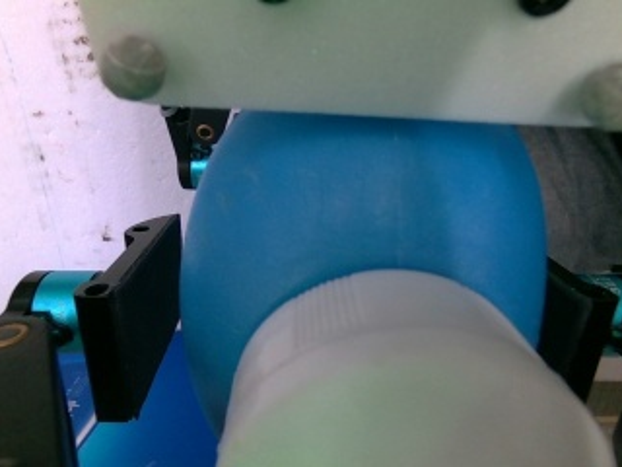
What's the range from the camera to the spot at column 67, row 246? No need to be exact. Use a full sentence.
Seen from the camera, the spot at column 67, row 246 lies at a depth of 33 cm.

What's the range from the camera to the spot at column 512, row 226? No need to be exact. Use a full sentence.
Seen from the camera, the spot at column 512, row 226 lies at a depth of 8 cm.

What's the range from the camera to the white ribbed cap @ column 397, row 390? No need to be exact. Use a full sentence.
Seen from the camera, the white ribbed cap @ column 397, row 390 lies at a depth of 5 cm.

What's the range from the camera to the blue shoulder @ column 358, row 216? No need to be exact. Use a full sentence.
Seen from the camera, the blue shoulder @ column 358, row 216 lies at a depth of 8 cm.

